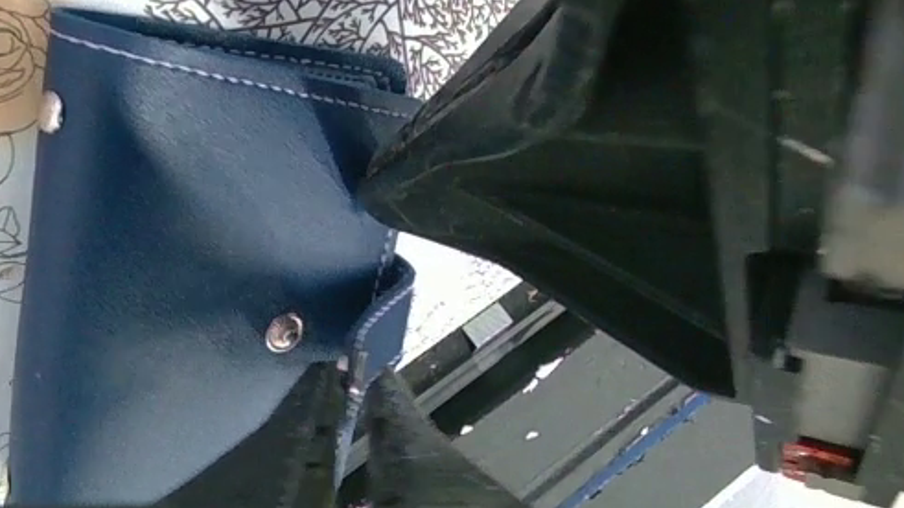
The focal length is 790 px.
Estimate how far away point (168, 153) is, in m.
0.141
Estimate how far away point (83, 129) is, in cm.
13.5
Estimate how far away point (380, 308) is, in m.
0.175
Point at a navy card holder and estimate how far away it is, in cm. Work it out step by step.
Position in the image: (218, 277)
Edges: (29, 255), (409, 293)
Span in pixels = sqrt((409 - 29)^2 + (293 - 255)^2) = 382 px
Real span: about 7.9 cm
Distance = focal length * real span / span in pixels = 790 * 7.9 / 382 = 16.3 cm
